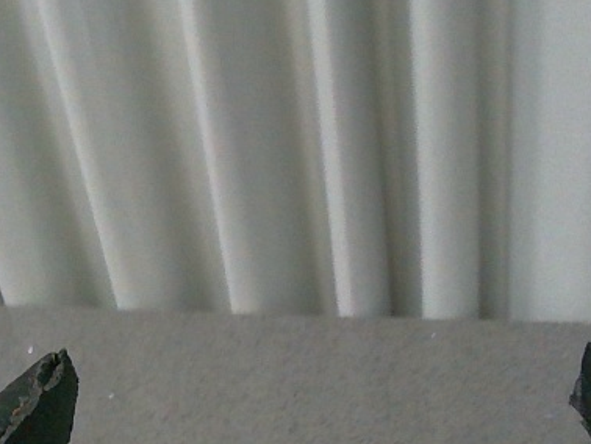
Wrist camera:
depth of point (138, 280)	67.8 centimeters.
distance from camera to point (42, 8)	55.4 centimeters.
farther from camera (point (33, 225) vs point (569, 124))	Point (33, 225).
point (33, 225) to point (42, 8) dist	24.5 centimeters.
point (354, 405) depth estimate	49.8 centimeters.
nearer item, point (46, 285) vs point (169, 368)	Point (169, 368).
